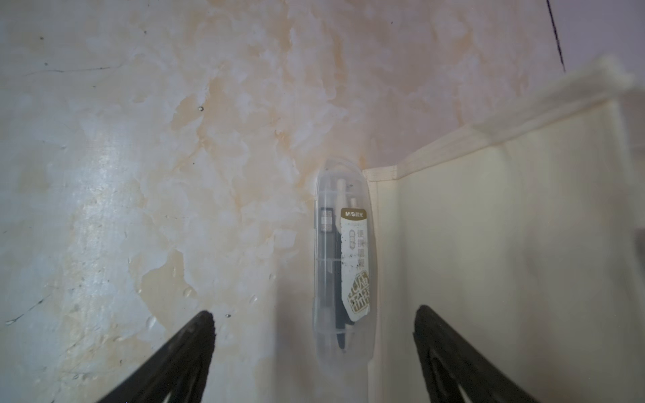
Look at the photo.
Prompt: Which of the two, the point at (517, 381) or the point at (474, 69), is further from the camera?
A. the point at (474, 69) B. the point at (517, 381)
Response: A.

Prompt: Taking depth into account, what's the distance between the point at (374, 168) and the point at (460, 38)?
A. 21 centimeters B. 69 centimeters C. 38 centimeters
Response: A.

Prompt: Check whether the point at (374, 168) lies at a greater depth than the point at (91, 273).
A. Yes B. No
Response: A.

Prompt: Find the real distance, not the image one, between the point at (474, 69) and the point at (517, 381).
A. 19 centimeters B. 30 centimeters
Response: B.

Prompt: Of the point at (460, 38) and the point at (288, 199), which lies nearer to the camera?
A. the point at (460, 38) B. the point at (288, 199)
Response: B.

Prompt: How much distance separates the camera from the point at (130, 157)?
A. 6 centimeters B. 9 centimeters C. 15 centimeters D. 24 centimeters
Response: C.

